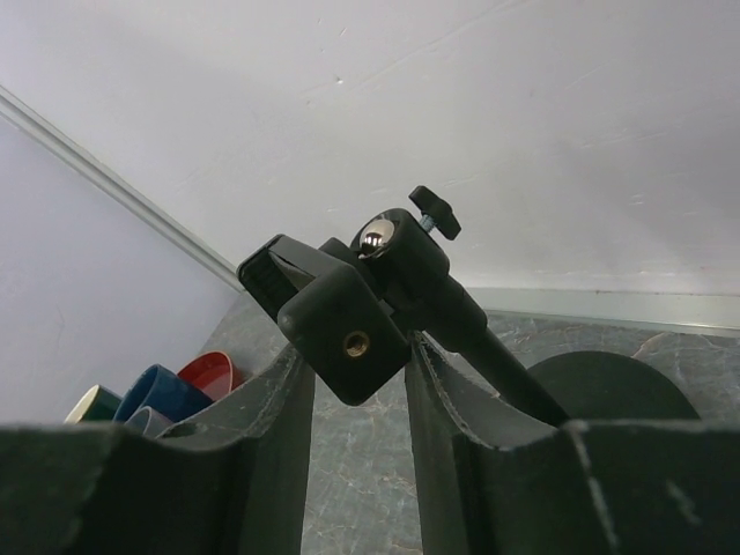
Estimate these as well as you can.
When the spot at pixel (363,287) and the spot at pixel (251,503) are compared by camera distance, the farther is the spot at pixel (363,287).
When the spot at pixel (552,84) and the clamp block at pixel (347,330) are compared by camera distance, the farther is the spot at pixel (552,84).
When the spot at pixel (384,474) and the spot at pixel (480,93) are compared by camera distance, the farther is the spot at pixel (384,474).
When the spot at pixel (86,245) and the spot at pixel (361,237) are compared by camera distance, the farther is the spot at pixel (86,245).
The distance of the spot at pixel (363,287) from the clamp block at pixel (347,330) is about 1.2 cm.
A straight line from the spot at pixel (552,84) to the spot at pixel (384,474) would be 26.6 cm long.
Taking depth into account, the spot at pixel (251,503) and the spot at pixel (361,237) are 10.5 cm apart.
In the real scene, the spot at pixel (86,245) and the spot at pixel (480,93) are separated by 72.4 cm, point to point.
